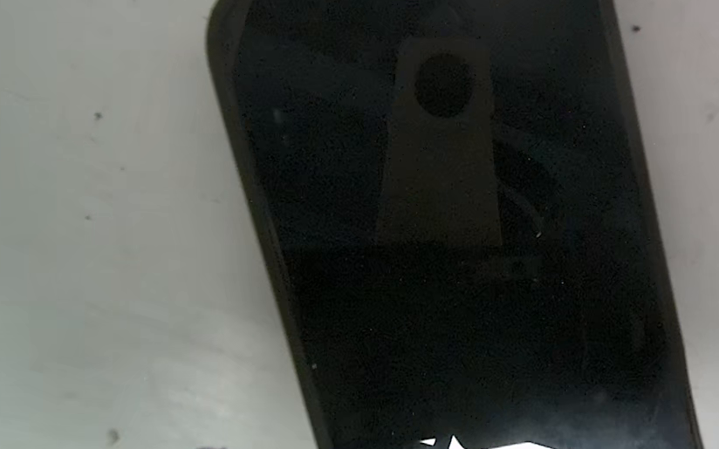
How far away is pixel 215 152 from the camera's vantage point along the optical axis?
0.128 m

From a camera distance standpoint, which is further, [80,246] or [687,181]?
[80,246]

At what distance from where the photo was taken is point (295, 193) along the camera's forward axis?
4.63 inches

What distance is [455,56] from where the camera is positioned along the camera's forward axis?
4.22 inches

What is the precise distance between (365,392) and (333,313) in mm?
16

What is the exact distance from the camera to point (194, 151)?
12.8cm

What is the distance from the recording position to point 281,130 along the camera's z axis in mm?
116

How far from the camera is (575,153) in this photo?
107 millimetres

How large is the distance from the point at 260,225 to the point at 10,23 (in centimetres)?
5.8

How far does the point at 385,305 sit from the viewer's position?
0.119 m

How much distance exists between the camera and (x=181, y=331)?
0.444 ft

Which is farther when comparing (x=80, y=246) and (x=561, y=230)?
(x=80, y=246)

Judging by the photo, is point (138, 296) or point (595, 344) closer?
point (595, 344)

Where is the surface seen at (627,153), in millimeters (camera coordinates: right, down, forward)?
(52, -13, 106)

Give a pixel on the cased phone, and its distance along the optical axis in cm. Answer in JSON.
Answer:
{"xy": [464, 284], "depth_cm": 11.6}

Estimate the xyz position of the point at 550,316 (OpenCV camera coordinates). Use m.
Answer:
(0.038, 0.017, 0.115)

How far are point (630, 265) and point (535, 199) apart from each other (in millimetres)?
24
